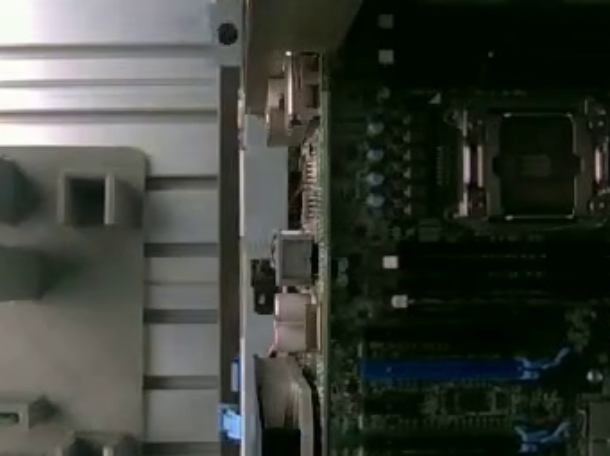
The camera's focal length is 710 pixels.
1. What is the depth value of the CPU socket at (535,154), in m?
In camera coordinates, the CPU socket at (535,154) has a depth of 0.400 m.
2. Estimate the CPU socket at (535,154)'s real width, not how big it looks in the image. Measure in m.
To grasp the CPU socket at (535,154), the gripper must open about 0.085 m.
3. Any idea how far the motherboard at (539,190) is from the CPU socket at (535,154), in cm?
As the crow flies, the motherboard at (539,190) to the CPU socket at (535,154) is 2.1 cm.
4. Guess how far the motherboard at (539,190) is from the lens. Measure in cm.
The motherboard at (539,190) appears at a camera distance of 40.0 cm.
